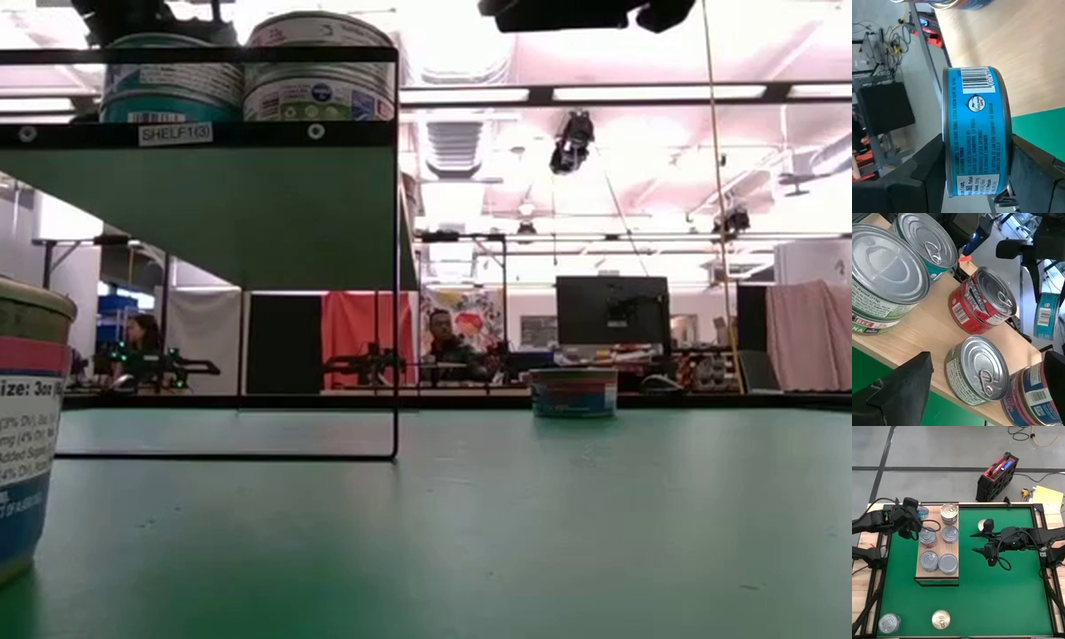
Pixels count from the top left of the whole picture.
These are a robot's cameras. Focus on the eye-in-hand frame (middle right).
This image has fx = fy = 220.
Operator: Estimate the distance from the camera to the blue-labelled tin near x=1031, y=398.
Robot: Roughly 10.9 inches.
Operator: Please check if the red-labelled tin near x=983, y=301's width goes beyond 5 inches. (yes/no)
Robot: no
